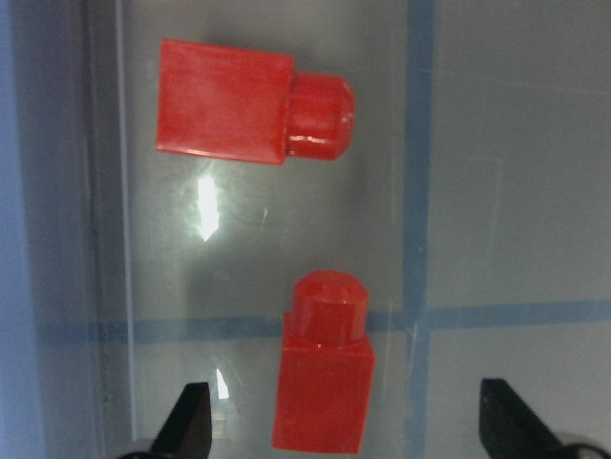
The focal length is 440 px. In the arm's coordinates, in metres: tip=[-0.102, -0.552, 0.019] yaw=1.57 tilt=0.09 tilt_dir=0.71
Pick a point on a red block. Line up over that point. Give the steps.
Red block: pixel (322, 377)
Where the gripper would land: (342, 390)
Gap right in the picture: about -0.008 m
Gap up in the picture: about 0.012 m
Picture right, in the arm's axes = (cos(yaw), sin(yaw)) = (cos(1.57), sin(1.57)) = (0.001, 1.000)
Picture up, in the arm's axes = (-sin(yaw), cos(yaw)) = (-1.000, 0.001)
Move = gap right * picture right + gap up * picture up = -0.008 * (0.001, 1.000) + 0.012 * (-1.000, 0.001) = (-0.012, -0.008) m
Target = tip + move = (-0.102, -0.552) + (-0.012, -0.008) = (-0.114, -0.560) m
Distance to move = sqrt((-0.012)^2 + (-0.008)^2) = 0.014 m
Lined up before moving (within 0.02 m)? 0.014 < 0.02, so yes
